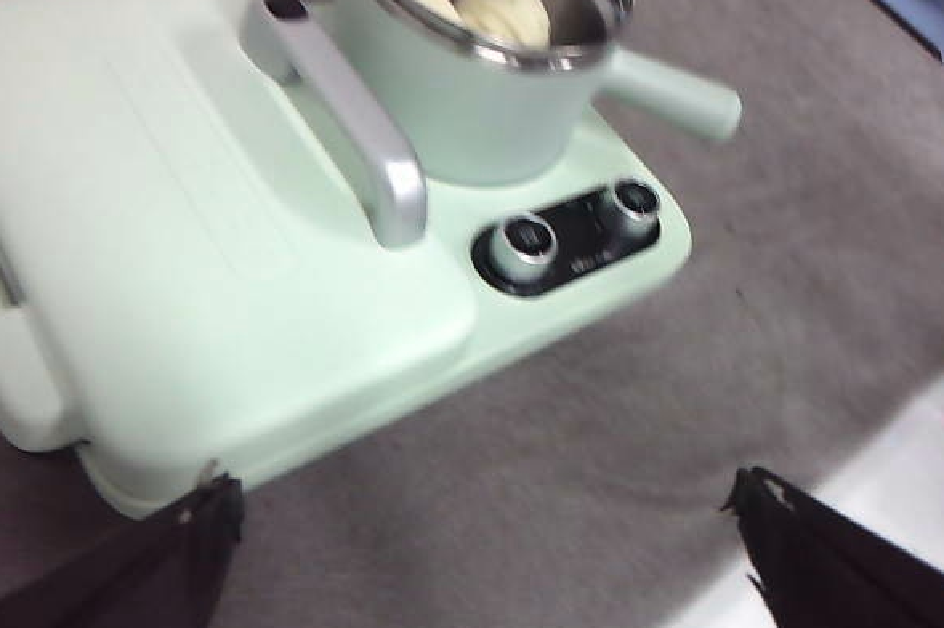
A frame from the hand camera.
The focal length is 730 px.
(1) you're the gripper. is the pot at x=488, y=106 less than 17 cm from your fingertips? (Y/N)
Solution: N
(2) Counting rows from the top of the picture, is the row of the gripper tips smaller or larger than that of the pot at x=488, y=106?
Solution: larger
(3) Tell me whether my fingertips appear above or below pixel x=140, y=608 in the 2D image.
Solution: above
